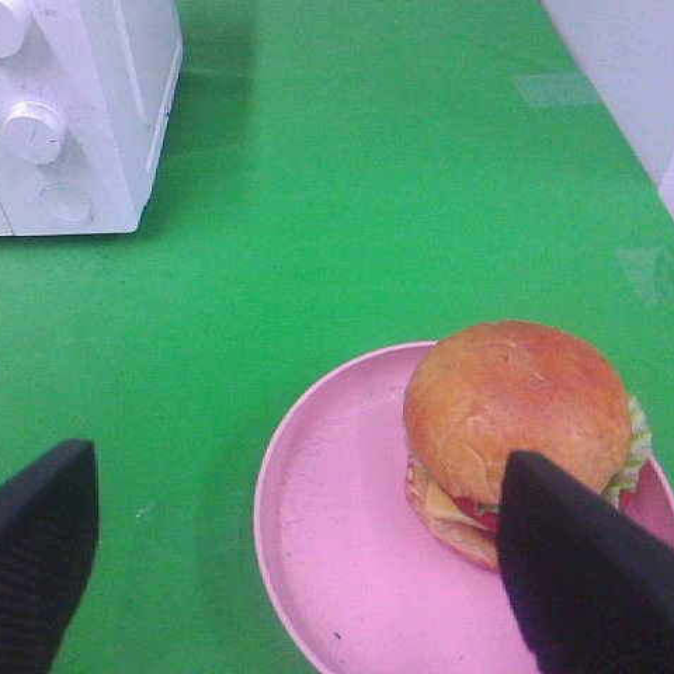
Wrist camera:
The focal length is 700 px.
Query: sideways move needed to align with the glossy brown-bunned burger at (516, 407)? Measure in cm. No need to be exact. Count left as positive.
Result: -9
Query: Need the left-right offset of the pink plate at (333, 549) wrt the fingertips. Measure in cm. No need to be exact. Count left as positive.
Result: -2
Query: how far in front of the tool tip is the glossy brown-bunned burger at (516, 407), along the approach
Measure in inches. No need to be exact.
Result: 7
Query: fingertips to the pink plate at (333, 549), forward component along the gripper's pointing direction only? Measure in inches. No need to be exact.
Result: 8
